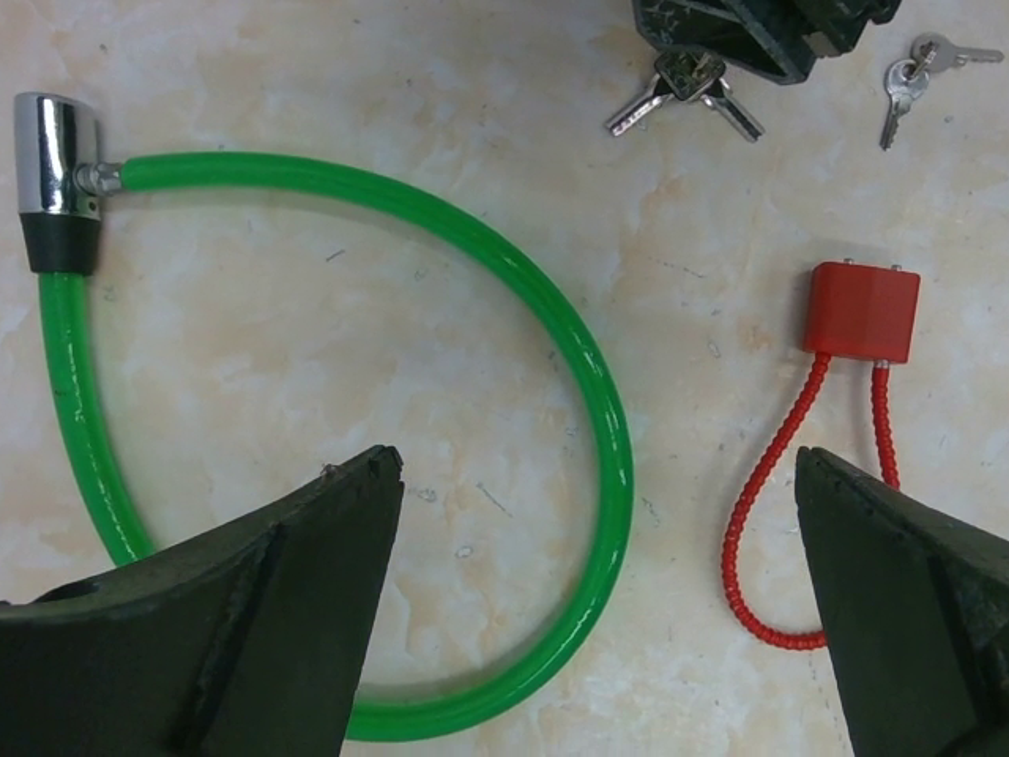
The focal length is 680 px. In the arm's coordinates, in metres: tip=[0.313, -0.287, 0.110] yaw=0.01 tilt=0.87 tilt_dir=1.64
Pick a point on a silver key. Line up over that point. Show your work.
Silver key: at (954, 55)
Spot straight below the gripper: (613, 435)
Offset right in the picture ≈ 0.121 m
Offset up in the picture ≈ 0.136 m
Picture right, in the arm's axes = (cos(yaw), sin(yaw)) = (cos(0.01), sin(0.01)) = (1.000, 0.010)
Picture up, in the arm's axes = (-sin(yaw), cos(yaw)) = (-0.010, 1.000)
Move = offset right × picture right + offset up × picture up = 0.121 × (1.000, 0.010) + 0.136 × (-0.010, 1.000) = (0.120, 0.137) m
Goal = tip + move = (0.313, -0.287) + (0.120, 0.137) = (0.433, -0.150) m
Length of the move = √(0.120² + 0.137²) = 0.182 m
Lined up to begin with (within 0.02 m)? 0.182 ≥ 0.02, so no
